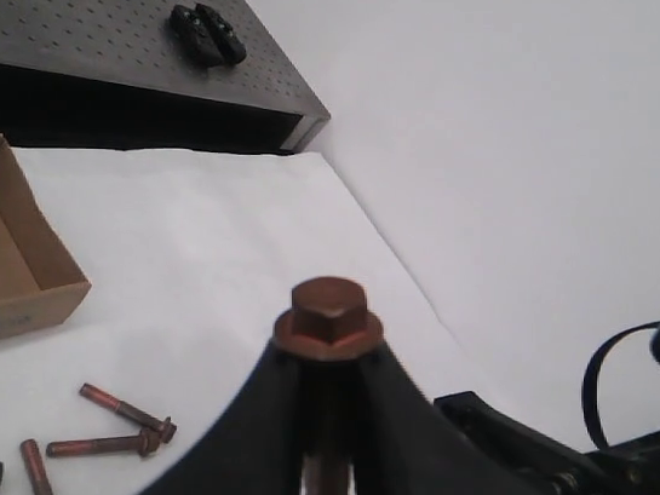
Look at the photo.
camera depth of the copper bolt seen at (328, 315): 0.102 m
